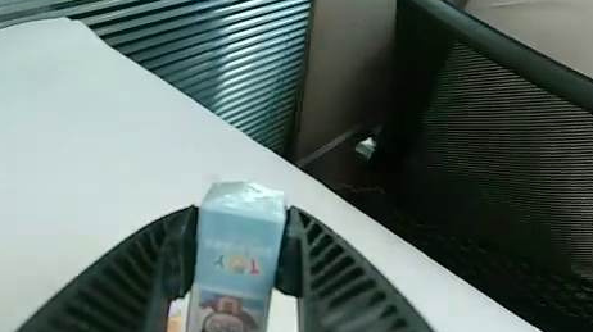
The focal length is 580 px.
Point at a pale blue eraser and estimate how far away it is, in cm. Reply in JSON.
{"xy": [236, 310], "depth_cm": 13.5}
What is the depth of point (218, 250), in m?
0.131
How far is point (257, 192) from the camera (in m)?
0.136
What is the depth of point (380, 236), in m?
0.556
